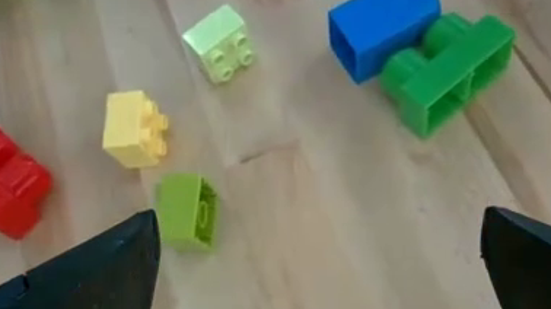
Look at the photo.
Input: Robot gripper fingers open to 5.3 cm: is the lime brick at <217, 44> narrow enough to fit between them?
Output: Yes
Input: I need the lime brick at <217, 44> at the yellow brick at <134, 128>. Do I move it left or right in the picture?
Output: Left
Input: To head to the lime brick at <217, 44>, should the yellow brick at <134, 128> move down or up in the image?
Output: Up
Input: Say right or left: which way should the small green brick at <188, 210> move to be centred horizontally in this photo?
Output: Right
